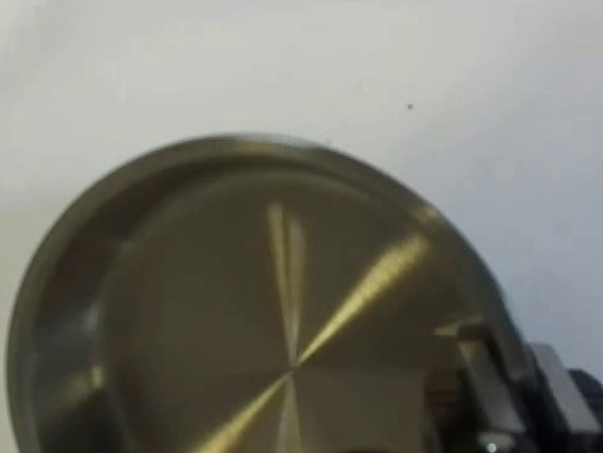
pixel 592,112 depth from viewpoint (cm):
20.7
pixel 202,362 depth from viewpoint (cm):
18.4
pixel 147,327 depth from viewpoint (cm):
18.6
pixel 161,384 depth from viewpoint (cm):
18.7
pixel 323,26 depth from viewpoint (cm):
21.1
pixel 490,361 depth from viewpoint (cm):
15.9
